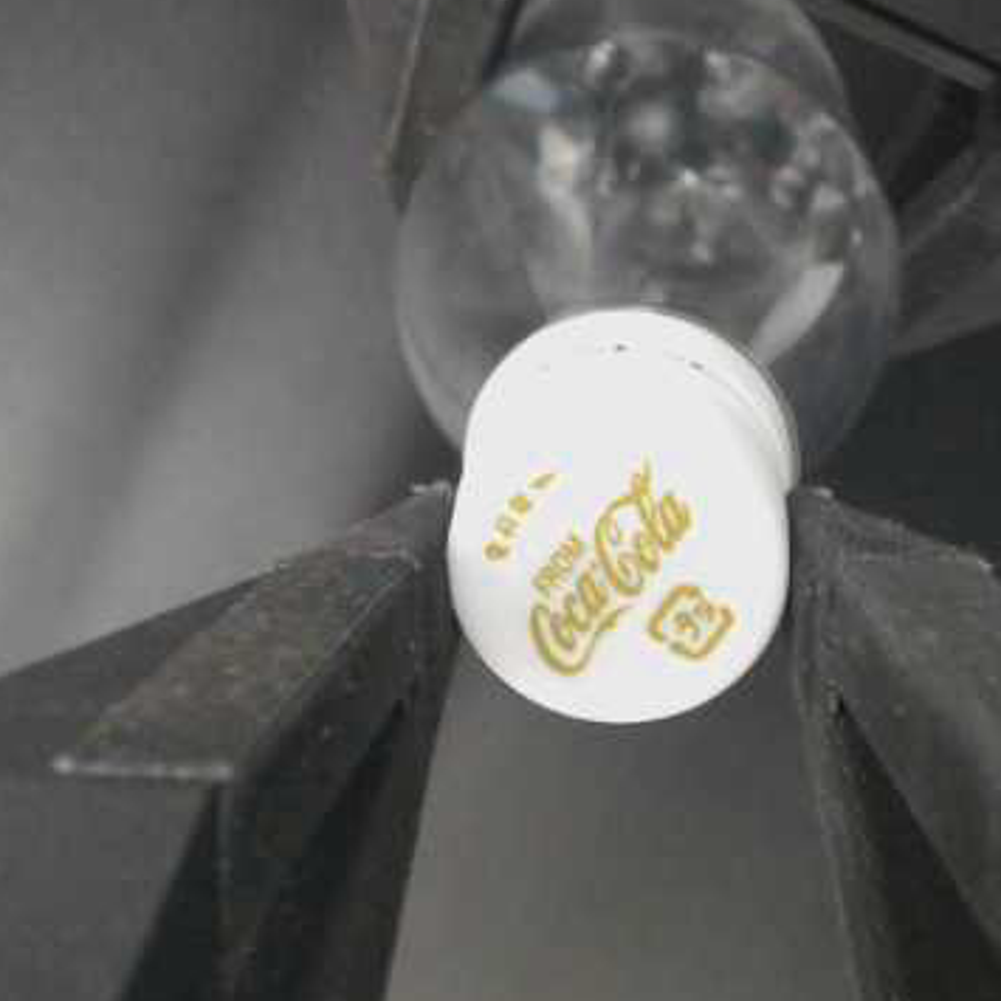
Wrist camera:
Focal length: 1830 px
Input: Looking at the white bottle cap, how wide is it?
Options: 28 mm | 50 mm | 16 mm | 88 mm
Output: 28 mm
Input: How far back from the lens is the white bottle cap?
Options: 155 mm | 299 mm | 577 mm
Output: 155 mm
